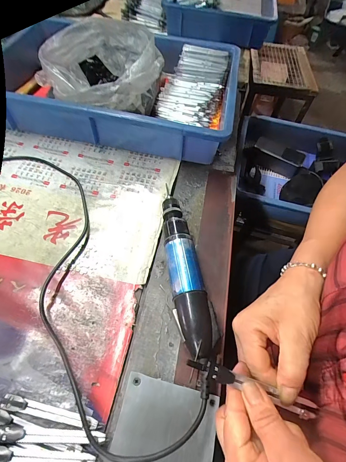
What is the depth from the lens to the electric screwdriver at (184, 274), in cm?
33.6
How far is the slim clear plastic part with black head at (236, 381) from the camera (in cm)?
22.9
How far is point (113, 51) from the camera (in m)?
0.423
